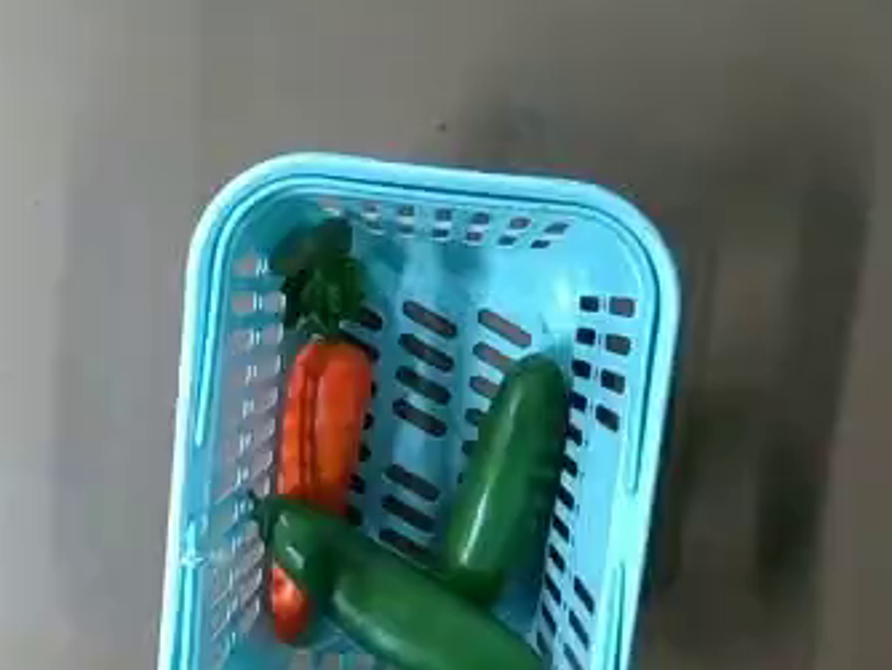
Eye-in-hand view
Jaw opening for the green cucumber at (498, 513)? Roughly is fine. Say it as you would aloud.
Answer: forty-eight millimetres
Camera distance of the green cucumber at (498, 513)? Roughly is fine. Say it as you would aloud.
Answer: five hundred thirty-eight millimetres
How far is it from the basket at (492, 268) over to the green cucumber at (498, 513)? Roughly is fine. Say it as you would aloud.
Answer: one hundred thirty-four millimetres
